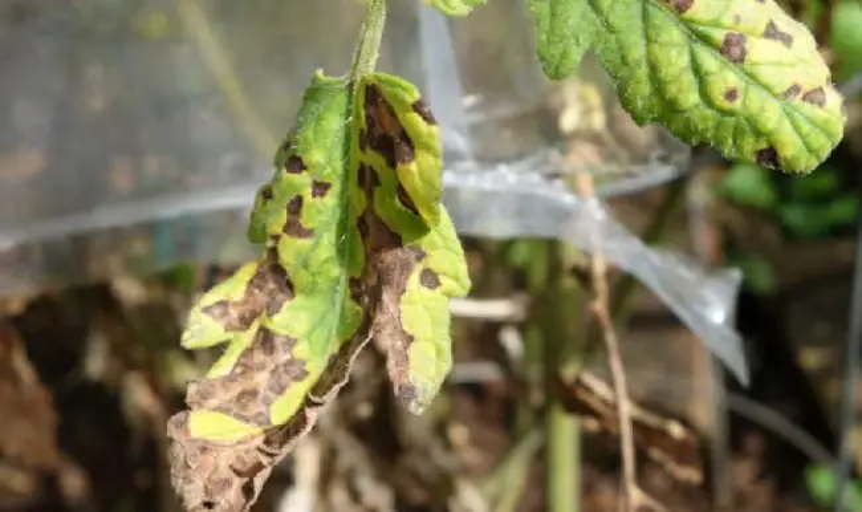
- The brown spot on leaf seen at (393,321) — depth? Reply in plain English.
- It's about 287 mm away.
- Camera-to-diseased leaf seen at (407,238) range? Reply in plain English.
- Somewhere near 282 mm.
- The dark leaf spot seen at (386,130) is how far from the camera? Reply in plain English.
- 283 mm from the camera.
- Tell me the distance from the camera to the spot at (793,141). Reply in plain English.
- That's 270 mm.
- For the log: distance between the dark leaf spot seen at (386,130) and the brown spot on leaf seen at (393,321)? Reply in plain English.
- approx 31 mm
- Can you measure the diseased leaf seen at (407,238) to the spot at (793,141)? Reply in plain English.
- Best guess: 62 mm.
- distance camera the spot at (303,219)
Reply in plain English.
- 297 mm, roughly.
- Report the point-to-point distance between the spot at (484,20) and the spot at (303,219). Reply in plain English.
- Close to 140 mm.
